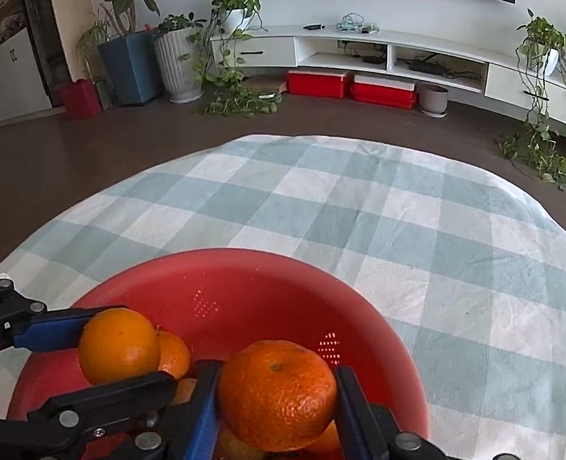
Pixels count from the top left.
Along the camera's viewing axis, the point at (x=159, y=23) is 203.6 centimeters out.
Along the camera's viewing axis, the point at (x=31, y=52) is 233.9 centimeters out.
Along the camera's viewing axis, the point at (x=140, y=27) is 207.6 centimeters out.
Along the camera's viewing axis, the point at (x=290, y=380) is 9.5 centimeters out.
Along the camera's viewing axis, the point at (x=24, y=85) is 263.9 centimeters out.
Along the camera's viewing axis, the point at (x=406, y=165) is 37.6 centimeters out.
